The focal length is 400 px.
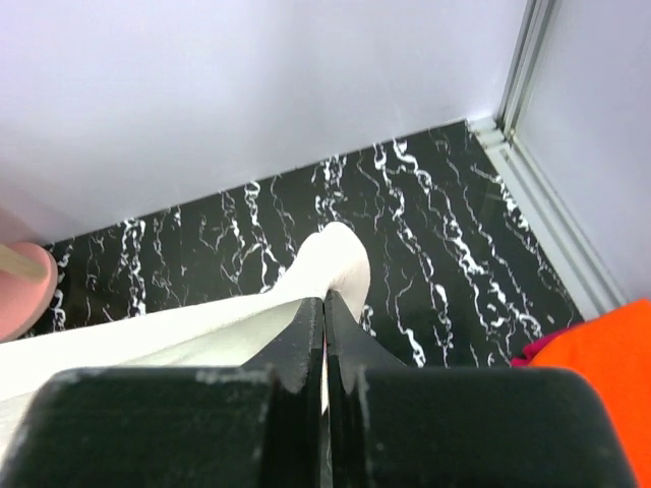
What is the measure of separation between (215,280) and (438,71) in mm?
447

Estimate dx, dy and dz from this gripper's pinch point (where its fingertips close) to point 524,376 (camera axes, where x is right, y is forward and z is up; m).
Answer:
(0.019, -0.115, 0.008)

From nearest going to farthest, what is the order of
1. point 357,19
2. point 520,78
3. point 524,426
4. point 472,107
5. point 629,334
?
point 524,426, point 629,334, point 357,19, point 520,78, point 472,107

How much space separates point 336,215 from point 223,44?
27.6cm

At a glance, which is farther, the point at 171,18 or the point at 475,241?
the point at 475,241

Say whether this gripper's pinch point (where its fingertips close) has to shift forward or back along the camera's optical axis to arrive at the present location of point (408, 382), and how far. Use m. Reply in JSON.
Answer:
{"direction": "back", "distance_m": 0.116}

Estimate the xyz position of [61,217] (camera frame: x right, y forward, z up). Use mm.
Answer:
(-436, 641, 51)

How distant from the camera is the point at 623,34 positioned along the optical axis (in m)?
0.411

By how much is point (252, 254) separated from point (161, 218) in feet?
0.624

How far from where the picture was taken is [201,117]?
54.5cm

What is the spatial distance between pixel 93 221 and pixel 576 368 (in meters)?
0.723

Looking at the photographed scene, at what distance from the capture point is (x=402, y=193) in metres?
0.611

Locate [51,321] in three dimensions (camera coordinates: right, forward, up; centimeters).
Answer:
(-43.1, 61.1, -11.4)

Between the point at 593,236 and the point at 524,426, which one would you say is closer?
the point at 524,426

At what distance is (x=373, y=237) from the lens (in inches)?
23.02

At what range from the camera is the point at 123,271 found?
2.076ft

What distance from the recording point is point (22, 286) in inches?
24.21

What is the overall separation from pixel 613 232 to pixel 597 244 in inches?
1.48

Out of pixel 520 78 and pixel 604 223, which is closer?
pixel 604 223

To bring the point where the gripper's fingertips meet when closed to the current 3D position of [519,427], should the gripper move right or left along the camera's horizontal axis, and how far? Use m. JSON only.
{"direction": "right", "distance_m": 0.017}

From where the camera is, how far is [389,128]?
2.115 ft

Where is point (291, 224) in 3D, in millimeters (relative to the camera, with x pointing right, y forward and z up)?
(-59, 620, 38)

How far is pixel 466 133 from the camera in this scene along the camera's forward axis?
0.645 meters

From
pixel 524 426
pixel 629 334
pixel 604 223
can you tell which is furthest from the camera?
pixel 604 223

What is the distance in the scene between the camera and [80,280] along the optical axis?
2.099 ft

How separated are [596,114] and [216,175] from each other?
53.6 centimetres

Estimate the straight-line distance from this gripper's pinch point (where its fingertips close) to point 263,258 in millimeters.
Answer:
460
